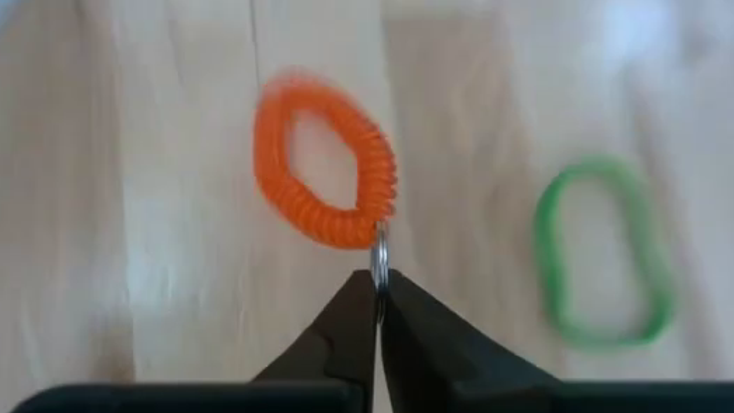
In terms of distance to the camera, between the point at column 273, row 37 and the point at column 23, row 254 the larger belongs to the point at column 273, row 37.
Relative to the camera, the point at column 600, row 335 sits at a depth of 16 centimetres.
In terms of distance to the camera, between the point at column 647, row 185 and the point at column 179, row 181 the larger belongs to the point at column 647, row 185.
Of the point at column 460, row 76 and the point at column 42, row 45, nearest the camera position is the point at column 42, row 45.
